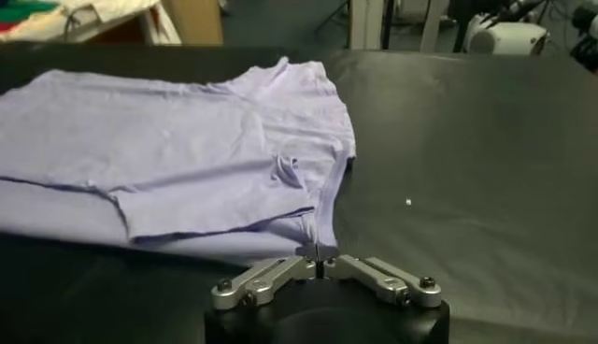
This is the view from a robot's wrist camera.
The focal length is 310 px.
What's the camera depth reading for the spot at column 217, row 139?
approximately 35.5 centimetres
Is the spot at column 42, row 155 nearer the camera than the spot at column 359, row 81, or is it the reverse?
the spot at column 42, row 155
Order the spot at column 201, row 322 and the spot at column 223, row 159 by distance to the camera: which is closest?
the spot at column 201, row 322
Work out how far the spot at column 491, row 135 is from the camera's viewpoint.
approximately 37.8 centimetres
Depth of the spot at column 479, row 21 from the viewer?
approximately 231.1 centimetres
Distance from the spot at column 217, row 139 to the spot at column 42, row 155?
approximately 19.8 centimetres
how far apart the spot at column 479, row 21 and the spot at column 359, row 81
approximately 244.1 centimetres
